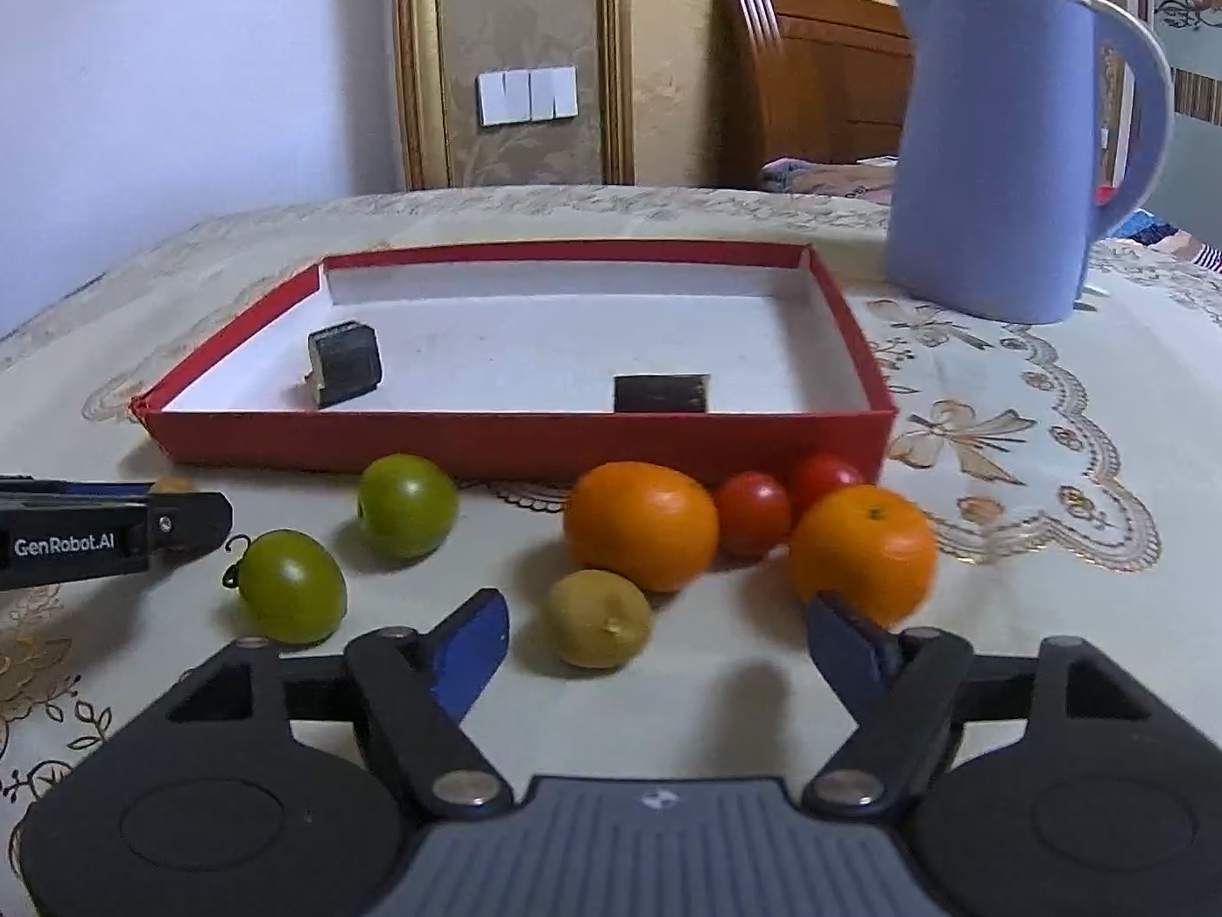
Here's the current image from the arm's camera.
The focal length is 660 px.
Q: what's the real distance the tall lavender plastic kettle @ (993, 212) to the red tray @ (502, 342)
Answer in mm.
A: 311mm
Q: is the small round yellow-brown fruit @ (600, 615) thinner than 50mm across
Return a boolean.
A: True
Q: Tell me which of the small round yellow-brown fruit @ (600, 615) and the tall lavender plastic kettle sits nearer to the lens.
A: The small round yellow-brown fruit
